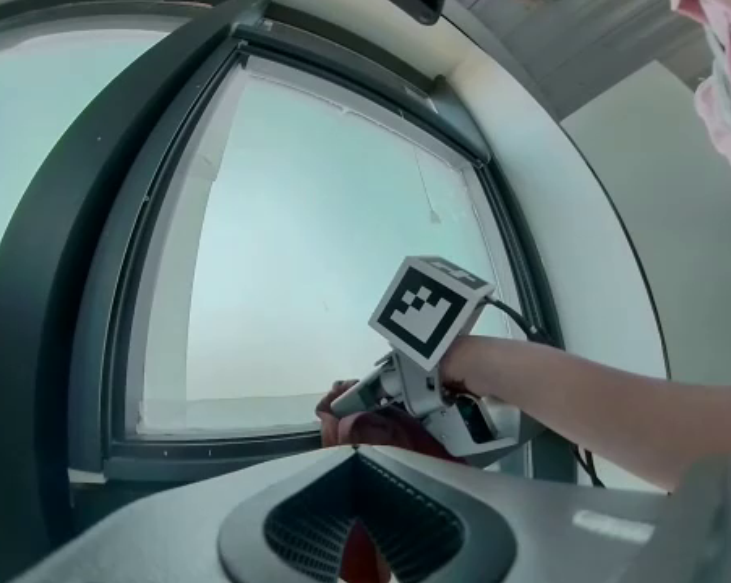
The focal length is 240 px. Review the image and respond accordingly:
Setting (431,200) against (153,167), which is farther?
(431,200)

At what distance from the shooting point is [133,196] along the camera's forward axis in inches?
7.62

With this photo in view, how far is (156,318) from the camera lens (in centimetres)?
22.7

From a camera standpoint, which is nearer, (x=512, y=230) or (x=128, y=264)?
(x=128, y=264)

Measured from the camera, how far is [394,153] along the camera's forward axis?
707 millimetres

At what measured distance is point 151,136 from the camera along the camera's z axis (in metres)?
0.22

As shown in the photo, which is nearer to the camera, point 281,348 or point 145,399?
point 145,399

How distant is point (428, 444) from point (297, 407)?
161 mm

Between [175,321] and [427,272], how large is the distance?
27.7 cm

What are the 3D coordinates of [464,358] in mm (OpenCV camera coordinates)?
(80, 52, 185)

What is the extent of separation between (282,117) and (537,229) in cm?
79.2

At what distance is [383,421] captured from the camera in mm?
215

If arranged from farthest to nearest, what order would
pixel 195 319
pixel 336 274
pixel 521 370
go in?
pixel 336 274 > pixel 195 319 > pixel 521 370

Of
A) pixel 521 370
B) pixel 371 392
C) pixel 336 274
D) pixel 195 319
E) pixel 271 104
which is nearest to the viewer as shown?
pixel 521 370

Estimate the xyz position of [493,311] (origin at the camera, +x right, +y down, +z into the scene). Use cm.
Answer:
(35.5, 4.9, 64.5)

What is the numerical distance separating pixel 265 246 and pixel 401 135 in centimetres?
64.3

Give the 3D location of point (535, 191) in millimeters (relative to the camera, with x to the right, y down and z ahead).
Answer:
(565, -346, 729)

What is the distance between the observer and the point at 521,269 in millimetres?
668

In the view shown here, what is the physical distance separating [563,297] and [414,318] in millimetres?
671

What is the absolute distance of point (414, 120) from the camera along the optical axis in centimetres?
69.8

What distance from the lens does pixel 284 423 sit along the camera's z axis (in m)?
0.25

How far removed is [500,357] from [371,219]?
414 millimetres

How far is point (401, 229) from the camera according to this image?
563 millimetres
